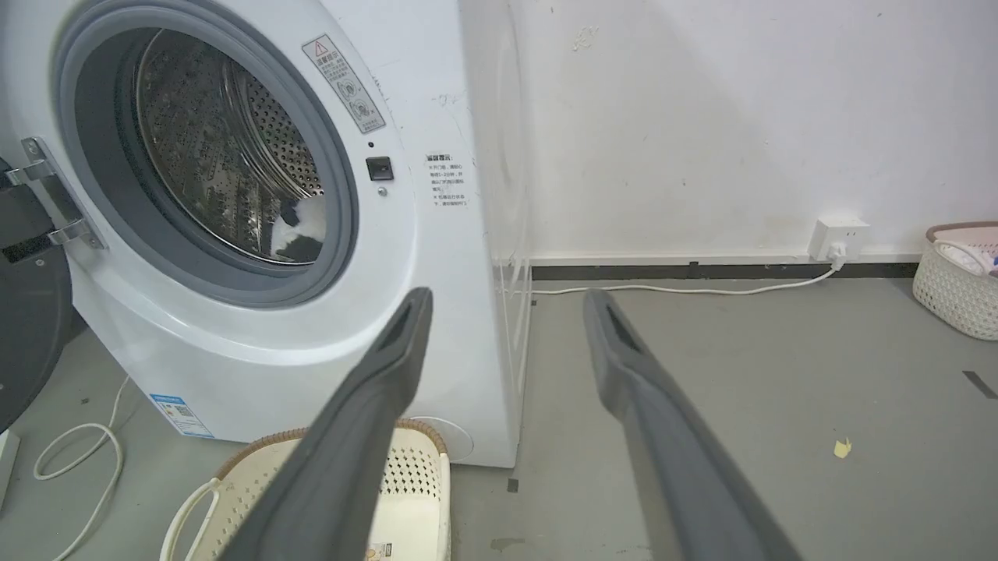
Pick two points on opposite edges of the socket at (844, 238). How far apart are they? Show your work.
Physical size ≈ 11.3 cm
Opposite edges: (812, 238), (867, 239)
Size in pixels = √((867 − 812)² + (239 − 238)²) = 55 px
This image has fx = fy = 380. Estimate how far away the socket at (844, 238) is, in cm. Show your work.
Distance from the camera = focal length × physical size / size in pixels = 380 × 11.3 / 55 = 78.1 cm
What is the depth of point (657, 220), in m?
0.879
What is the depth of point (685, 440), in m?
0.067
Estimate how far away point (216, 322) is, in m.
0.510
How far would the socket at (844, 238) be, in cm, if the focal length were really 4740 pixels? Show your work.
Distance from the camera = focal length × physical size / size in pixels = 4740 × 11.3 / 55 = 973.9 cm
